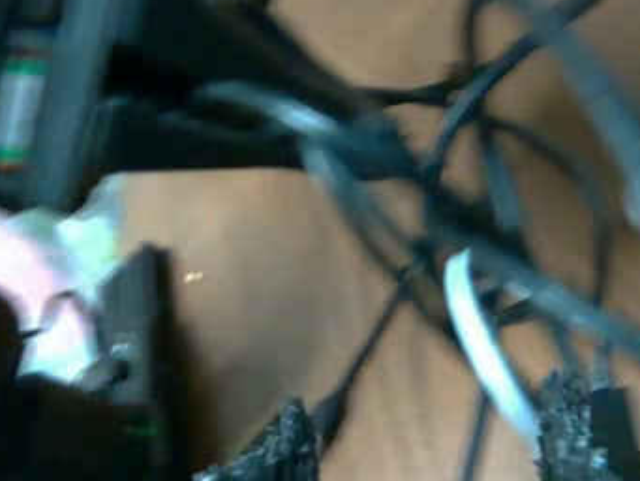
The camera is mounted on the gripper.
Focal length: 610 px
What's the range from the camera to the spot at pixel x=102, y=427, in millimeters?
328 mm

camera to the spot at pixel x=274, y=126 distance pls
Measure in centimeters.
15.9 cm

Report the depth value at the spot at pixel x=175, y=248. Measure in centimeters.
52.3 cm

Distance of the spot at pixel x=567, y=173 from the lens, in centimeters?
27.1 cm

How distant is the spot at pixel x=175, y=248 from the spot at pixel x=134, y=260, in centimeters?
3.3 cm

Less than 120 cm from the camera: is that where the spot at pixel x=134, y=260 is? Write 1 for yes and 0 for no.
1

